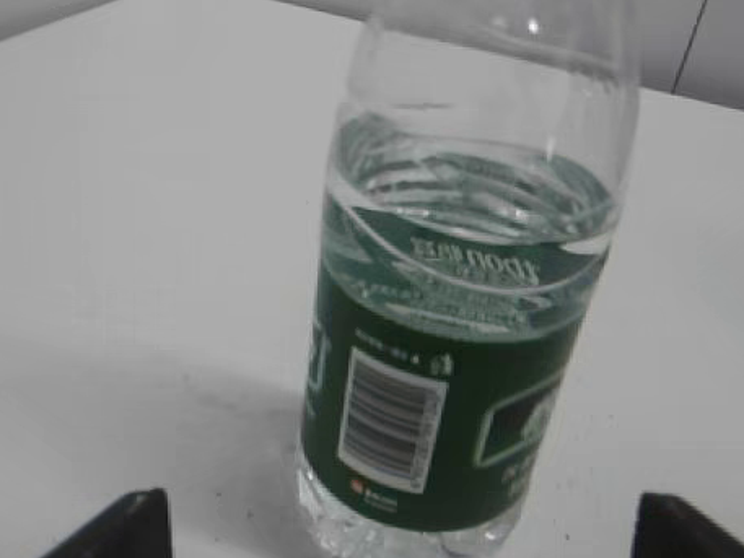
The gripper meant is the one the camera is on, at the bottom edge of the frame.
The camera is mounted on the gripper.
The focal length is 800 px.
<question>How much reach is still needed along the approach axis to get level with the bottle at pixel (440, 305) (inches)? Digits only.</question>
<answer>1.6</answer>
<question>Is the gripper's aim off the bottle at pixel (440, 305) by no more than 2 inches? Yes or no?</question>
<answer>Yes</answer>
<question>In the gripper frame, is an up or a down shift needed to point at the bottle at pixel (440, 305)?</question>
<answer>up</answer>
